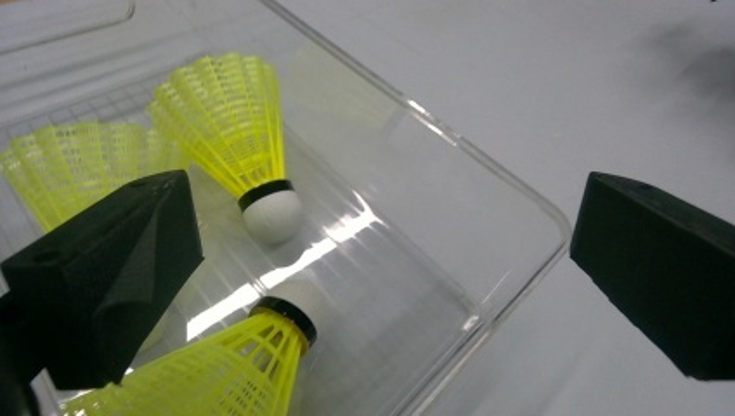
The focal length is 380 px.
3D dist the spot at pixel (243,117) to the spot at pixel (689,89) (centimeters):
35.8
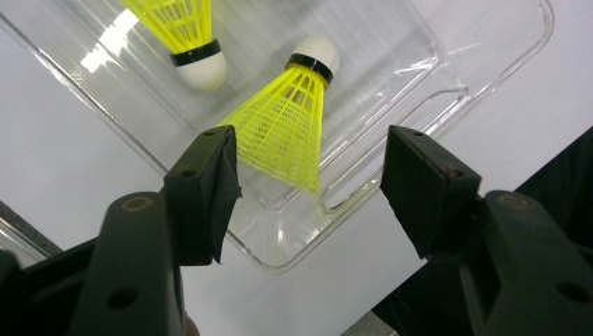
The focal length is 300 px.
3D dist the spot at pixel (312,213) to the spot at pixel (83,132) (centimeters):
15.0
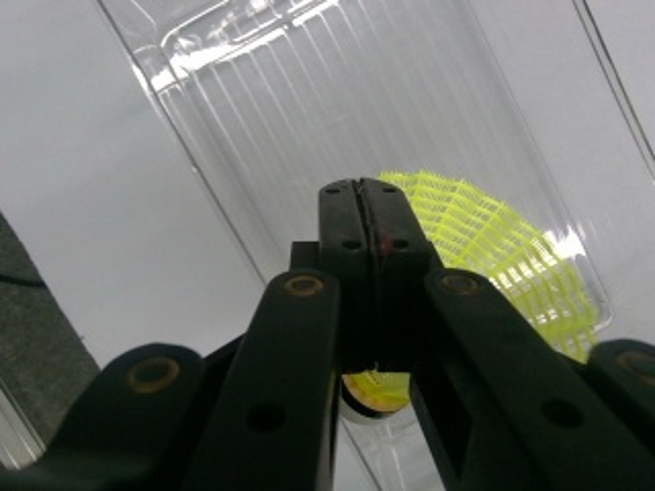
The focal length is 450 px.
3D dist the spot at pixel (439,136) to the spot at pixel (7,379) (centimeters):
108.3
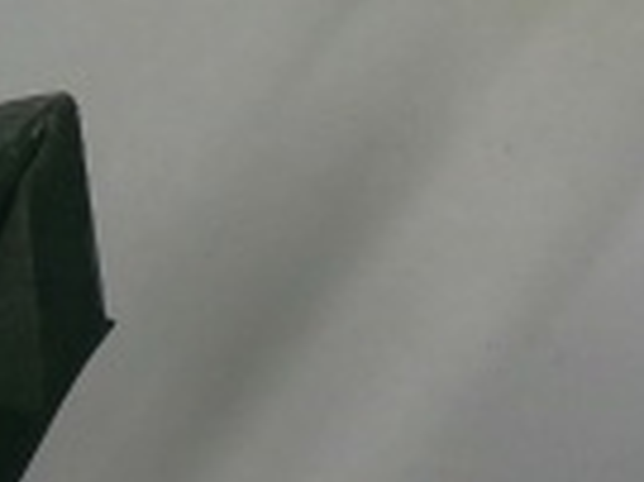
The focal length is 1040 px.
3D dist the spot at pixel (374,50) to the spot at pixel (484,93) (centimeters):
2.0
